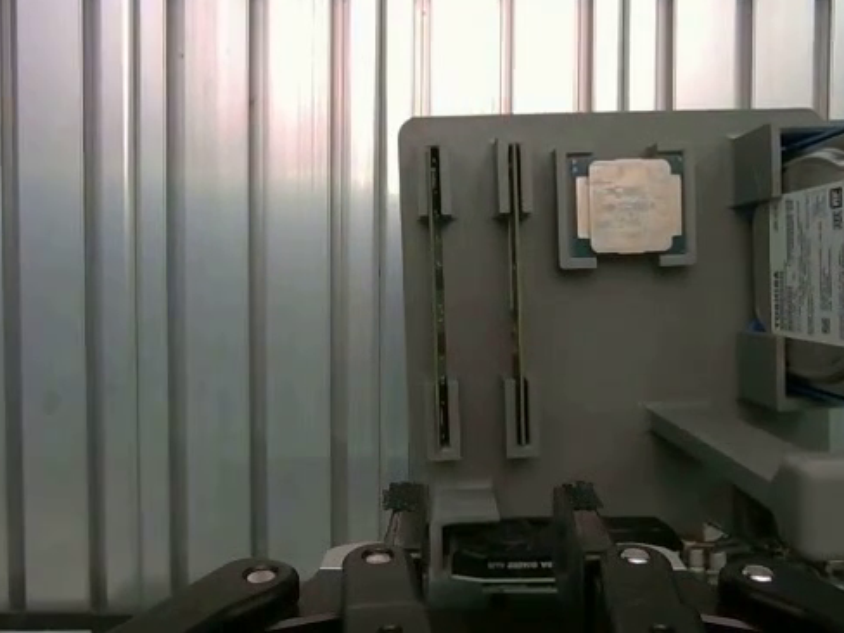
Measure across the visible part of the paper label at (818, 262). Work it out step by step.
Actual size ≈ 6.1 cm
Endpoints: (818, 187), (818, 343)
Apparent size = 343 − 187 = 156 px
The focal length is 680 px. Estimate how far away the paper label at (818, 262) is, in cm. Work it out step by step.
Distance from the camera = focal length × actual size ÷ apparent size = 680 × 6.1 ÷ 156 = 26.6 cm
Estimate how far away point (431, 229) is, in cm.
31.4
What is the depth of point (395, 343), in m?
0.335
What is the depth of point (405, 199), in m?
0.326
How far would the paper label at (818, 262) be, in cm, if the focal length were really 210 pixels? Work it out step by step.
Distance from the camera = focal length × actual size ÷ apparent size = 210 × 6.1 ÷ 156 = 8.2 cm
